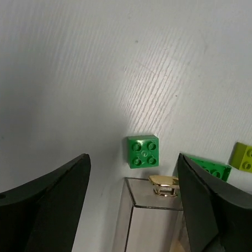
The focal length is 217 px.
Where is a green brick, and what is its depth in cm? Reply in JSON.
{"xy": [143, 151], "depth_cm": 22.9}
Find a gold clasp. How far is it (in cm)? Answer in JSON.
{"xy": [163, 184], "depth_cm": 21.3}
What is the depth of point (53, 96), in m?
0.218
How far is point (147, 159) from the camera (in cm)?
23.1
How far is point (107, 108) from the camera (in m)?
0.232
